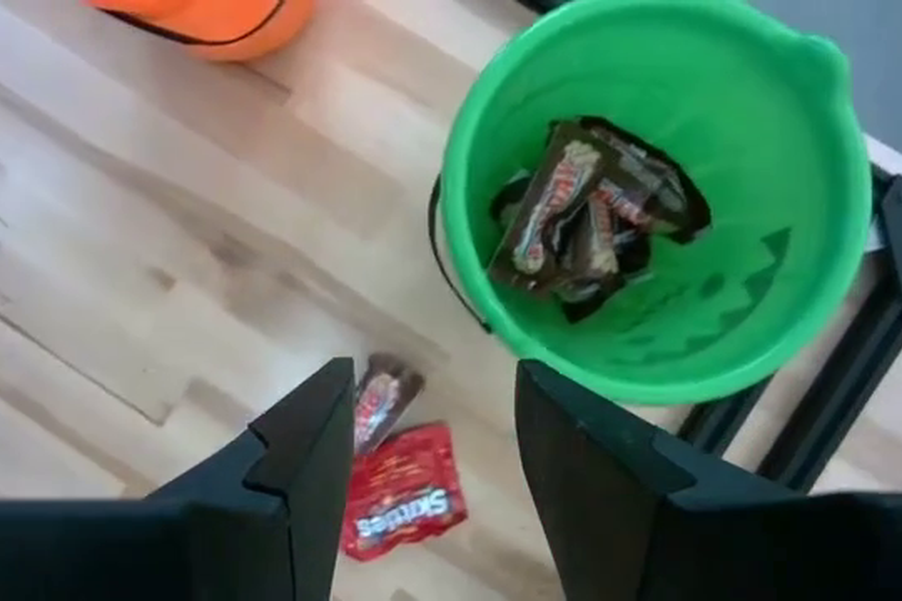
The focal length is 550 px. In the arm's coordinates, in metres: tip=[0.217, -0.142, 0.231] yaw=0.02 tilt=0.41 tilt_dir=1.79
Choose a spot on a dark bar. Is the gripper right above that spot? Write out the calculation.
Dark bar: at (378, 398)
Going straight down, the gripper lands at: (447, 342)
Error right in the picture ~ -0.041 m
Error up in the picture ~ -0.033 m
Picture right, in the arm's axes = (cos(yaw), sin(yaw)) = (cos(0.02), sin(0.02)) = (1.000, 0.020)
Picture up, in the arm's axes = (-sin(yaw), cos(yaw)) = (-0.020, 1.000)
Move = error right * picture right + error up * picture up = -0.041 * (1.000, 0.020) + (-0.033) * (-0.020, 1.000) = (-0.040, -0.034) m
New position = tip + move = (0.217, -0.142) + (-0.040, -0.034) = (0.177, -0.176) m
Length of the move = sqrt((-0.040)**2 + (-0.034)**2) = 0.052 m
Lined up (within 0.02 m)? 0.052 >= 0.02, so no
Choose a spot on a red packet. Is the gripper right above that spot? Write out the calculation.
Red packet: at (408, 489)
Going straight down, the gripper lands at: (447, 342)
Error right in the picture ~ -0.024 m
Error up in the picture ~ -0.093 m
Picture right, in the arm's axes = (cos(yaw), sin(yaw)) = (cos(0.02), sin(0.02)) = (1.000, 0.020)
Picture up, in the arm's axes = (-sin(yaw), cos(yaw)) = (-0.020, 1.000)
Move = error right * picture right + error up * picture up = -0.024 * (1.000, 0.020) + (-0.093) * (-0.020, 1.000) = (-0.022, -0.093) m
New position = tip + move = (0.217, -0.142) + (-0.022, -0.093) = (0.195, -0.235) m
Length of the move = sqrt((-0.022)**2 + (-0.093)**2) = 0.096 m
Lined up (within 0.02 m)? 0.096 >= 0.02, so no
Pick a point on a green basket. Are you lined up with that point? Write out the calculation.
Green basket: at (767, 167)
Going straight down, the gripper lands at: (447, 342)
Error right in the picture ~ 0.147 m
Error up in the picture ~ 0.084 m
Picture right, in the arm's axes = (cos(yaw), sin(yaw)) = (cos(0.02), sin(0.02)) = (1.000, 0.020)
Picture up, in the arm's axes = (-sin(yaw), cos(yaw)) = (-0.020, 1.000)
Move = error right * picture right + error up * picture up = 0.147 * (1.000, 0.020) + 0.084 * (-0.020, 1.000) = (0.145, 0.087) m
New position = tip + move = (0.217, -0.142) + (0.145, 0.087) = (0.362, -0.055) m
Length of the move = sqrt(0.145**2 + 0.087**2) = 0.169 m
Lined up (within 0.02 m)? 0.169 >= 0.02, so no
